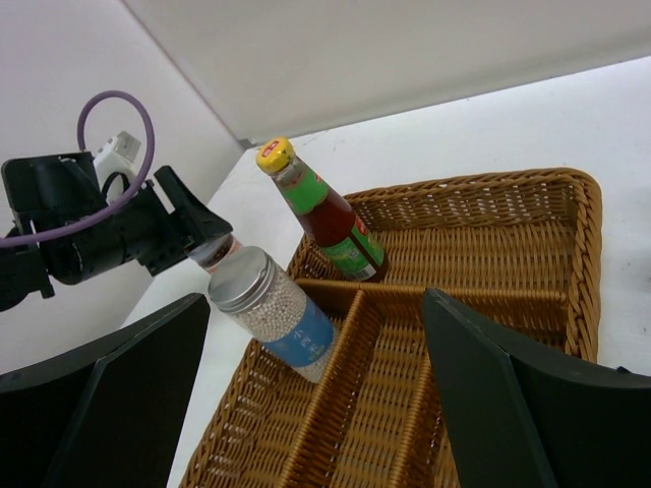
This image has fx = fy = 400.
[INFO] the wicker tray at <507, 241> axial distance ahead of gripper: 16.8 centimeters
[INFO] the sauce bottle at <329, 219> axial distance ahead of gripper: 17.8 centimeters
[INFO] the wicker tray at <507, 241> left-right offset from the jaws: 17.9 centimeters right
